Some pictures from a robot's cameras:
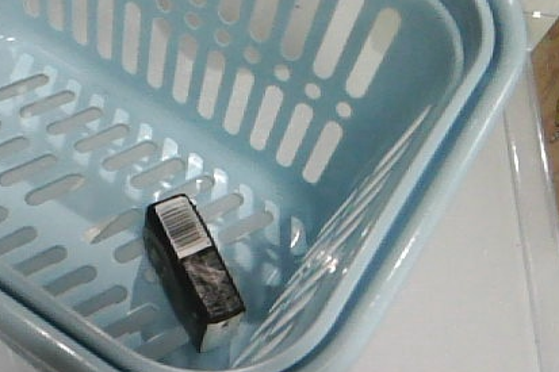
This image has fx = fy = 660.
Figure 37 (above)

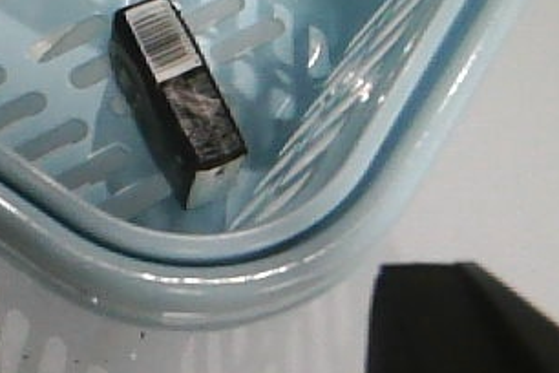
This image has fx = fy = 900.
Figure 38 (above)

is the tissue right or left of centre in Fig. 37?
left
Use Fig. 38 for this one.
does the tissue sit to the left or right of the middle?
left
